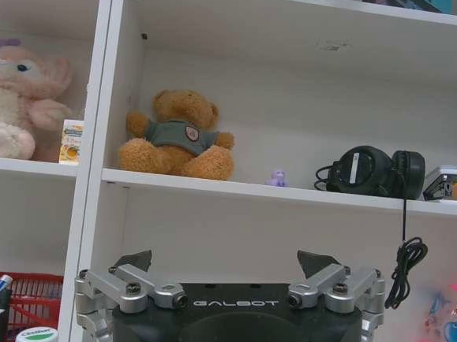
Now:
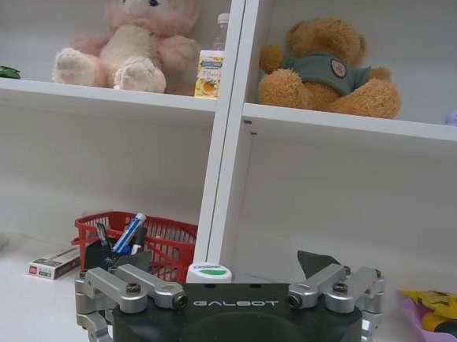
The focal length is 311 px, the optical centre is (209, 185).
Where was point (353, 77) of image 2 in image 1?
[206, 140]
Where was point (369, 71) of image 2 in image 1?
[218, 135]
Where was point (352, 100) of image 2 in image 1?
[198, 162]
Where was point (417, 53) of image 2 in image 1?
[257, 119]
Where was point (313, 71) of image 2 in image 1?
[170, 136]
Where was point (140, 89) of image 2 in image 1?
[1, 154]
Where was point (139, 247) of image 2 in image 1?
[2, 311]
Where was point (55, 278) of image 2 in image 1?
out of view
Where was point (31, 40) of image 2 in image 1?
out of view
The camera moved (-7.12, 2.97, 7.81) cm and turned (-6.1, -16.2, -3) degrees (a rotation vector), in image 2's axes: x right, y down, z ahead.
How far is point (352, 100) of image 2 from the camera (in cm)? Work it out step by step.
In image 1: (198, 162)
Lens distortion: small
Without the rotation = (198, 162) rotated by (6.1, 16.2, 3) degrees = (290, 129)
Shift in x = 290 - 352 = -62 px
Pixels from centre = 290 - 209 = 81 px
Depth = (focal length * move right - pixels from centre * move ahead) / shift = (311 * (-7.12) - 81 * 7.81) / (-62) = (-2214.32 - 632.61) / (-62) = -2846.93 / (-62) = 45.9 cm
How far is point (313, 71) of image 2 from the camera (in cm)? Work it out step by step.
In image 1: (170, 136)
Lens distortion: small
Without the rotation = (170, 136) rotated by (6.1, 16.2, 3) degrees = (262, 101)
Shift in x = 262 - 313 = -51 px
Pixels from centre = 262 - 209 = 53 px
Depth = (focal length * move right - pixels from centre * move ahead) / shift = (311 * (-7.12) - 53 * 7.81) / (-51) = (-2214.32 - 413.93) / (-51) = -2628.25 / (-51) = 51.5 cm
